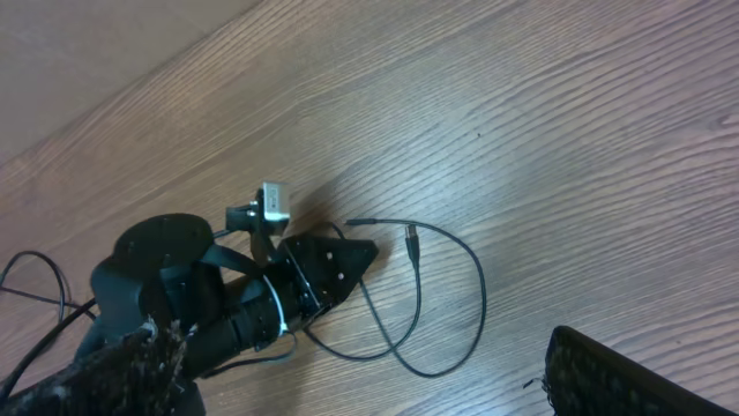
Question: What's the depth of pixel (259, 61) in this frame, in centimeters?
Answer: 49.7cm.

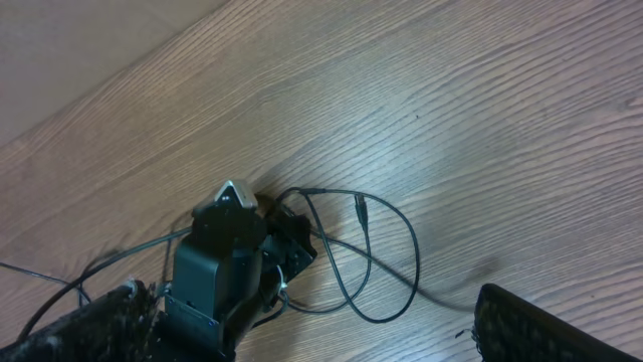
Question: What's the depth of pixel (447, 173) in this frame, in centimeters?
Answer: 41.1cm.

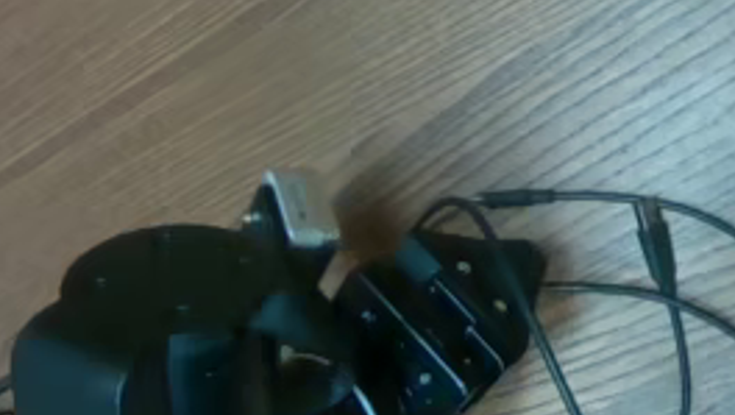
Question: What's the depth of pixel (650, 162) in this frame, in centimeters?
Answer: 42.0cm.

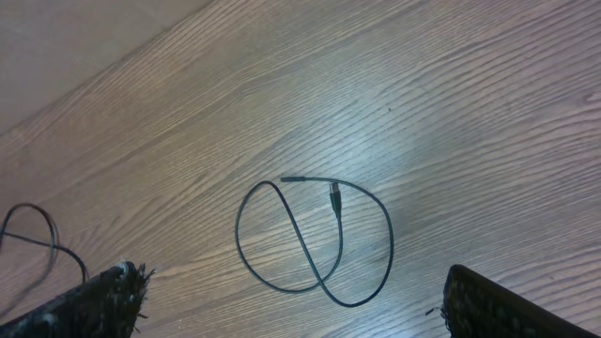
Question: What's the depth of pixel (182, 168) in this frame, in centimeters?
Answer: 50.4cm.

